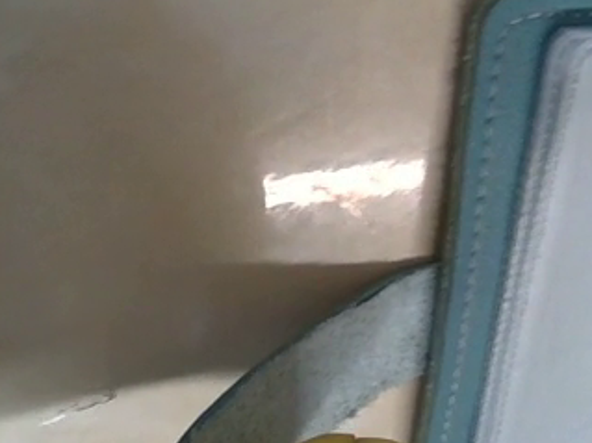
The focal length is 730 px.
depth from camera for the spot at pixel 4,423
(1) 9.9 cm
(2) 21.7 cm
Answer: 1
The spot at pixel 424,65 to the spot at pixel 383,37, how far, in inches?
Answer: 0.3 in
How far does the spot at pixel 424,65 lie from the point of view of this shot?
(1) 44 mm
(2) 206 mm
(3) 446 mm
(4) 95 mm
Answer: 4
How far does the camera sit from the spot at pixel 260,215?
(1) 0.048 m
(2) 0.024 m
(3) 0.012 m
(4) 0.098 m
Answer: 4
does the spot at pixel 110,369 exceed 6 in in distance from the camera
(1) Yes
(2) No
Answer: 2
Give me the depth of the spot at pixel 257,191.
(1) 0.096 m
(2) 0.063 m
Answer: 1
